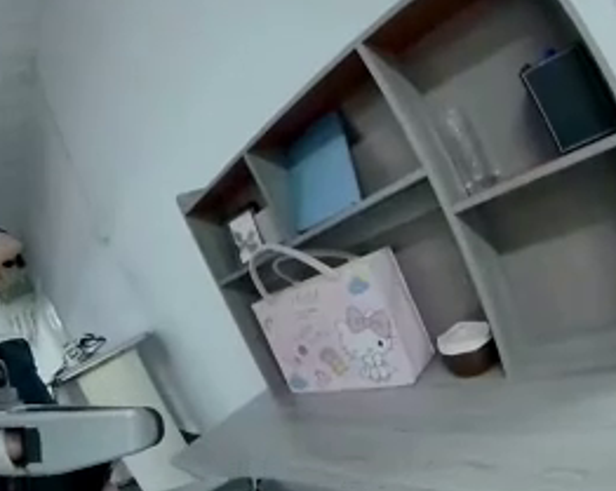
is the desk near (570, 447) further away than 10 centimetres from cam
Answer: yes
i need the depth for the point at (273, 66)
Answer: about 76.4 centimetres
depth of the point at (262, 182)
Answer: about 71.4 centimetres
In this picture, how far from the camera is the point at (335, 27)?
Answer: about 64.6 centimetres
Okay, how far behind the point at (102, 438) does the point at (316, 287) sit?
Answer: about 56.5 centimetres
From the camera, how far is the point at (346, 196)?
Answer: about 66.2 centimetres
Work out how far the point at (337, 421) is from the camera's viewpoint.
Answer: about 60.2 centimetres
